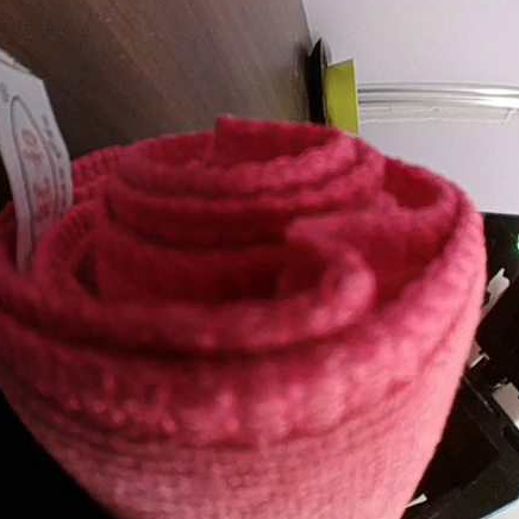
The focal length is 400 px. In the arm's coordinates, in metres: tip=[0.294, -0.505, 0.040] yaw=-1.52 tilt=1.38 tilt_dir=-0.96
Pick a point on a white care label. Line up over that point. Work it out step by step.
White care label: at (31, 151)
Where the gripper would land: (151, 474)
Offset right in the image ≈ -0.052 m
Offset up in the image ≈ 0.070 m
Image right, in the arm's axes = (cos(yaw), sin(yaw)) = (cos(-1.52), sin(-1.52)) = (0.051, -0.999)
Image up, in the arm's axes = (-sin(yaw), cos(yaw)) = (0.999, 0.051)
Move = offset right · image right + offset up · image up = -0.052 · (0.051, -0.999) + 0.070 · (0.999, 0.051) = (0.067, 0.056) m
New position = tip + move = (0.294, -0.505) + (0.067, 0.056) = (0.361, -0.449) m
Length of the move = √(0.067² + 0.056²) = 0.087 m
Already lined up (within 0.02 m)? 0.087 ≥ 0.02, so no
